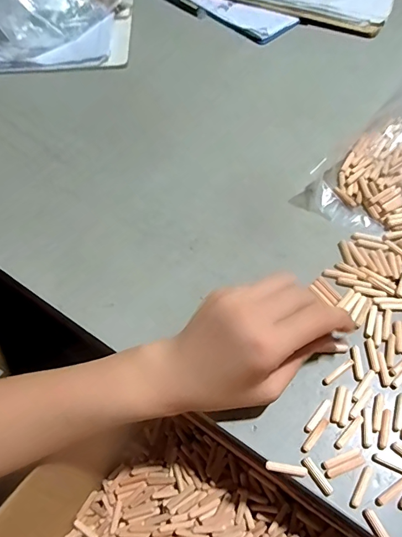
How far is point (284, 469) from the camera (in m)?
0.293
